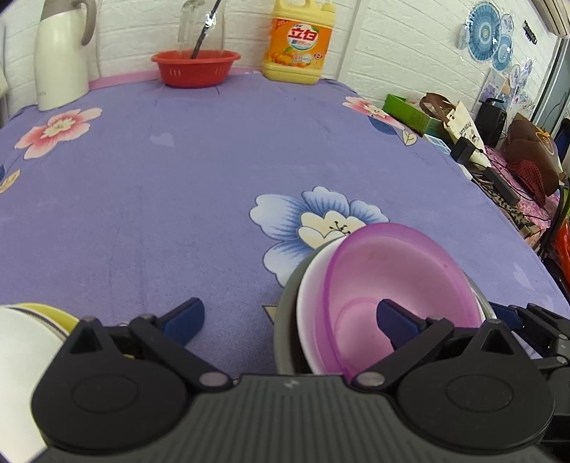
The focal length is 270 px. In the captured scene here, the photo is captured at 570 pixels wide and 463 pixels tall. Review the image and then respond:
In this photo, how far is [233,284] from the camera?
16.9cm

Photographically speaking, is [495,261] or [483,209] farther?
[483,209]

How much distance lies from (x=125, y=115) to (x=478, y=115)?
1.467 meters

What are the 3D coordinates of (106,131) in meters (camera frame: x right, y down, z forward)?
(-0.240, -0.135, 0.284)

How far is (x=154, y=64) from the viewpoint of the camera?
492 mm

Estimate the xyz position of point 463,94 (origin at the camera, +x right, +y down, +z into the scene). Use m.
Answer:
(0.799, -0.628, 0.896)

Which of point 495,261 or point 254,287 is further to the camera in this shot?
point 495,261

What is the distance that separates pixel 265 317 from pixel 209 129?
0.838ft

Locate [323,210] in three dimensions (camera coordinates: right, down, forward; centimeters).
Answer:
(3.4, -1.9, 23.8)

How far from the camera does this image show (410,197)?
28.7 cm

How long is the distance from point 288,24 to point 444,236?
523mm

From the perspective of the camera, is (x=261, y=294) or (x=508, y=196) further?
(x=508, y=196)

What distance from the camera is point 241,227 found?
206 millimetres

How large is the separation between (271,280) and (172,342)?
106 millimetres

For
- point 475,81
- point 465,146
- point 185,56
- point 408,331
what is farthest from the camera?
point 475,81

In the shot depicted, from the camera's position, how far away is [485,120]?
0.984 metres

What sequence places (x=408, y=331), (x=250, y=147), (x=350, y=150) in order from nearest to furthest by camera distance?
(x=408, y=331) < (x=250, y=147) < (x=350, y=150)

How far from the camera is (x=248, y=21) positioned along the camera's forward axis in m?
0.501

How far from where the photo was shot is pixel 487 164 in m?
0.678

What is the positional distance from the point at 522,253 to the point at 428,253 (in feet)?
0.880

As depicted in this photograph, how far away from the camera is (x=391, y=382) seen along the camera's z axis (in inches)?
2.23

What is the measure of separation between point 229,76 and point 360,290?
567mm

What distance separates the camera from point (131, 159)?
0.803 ft
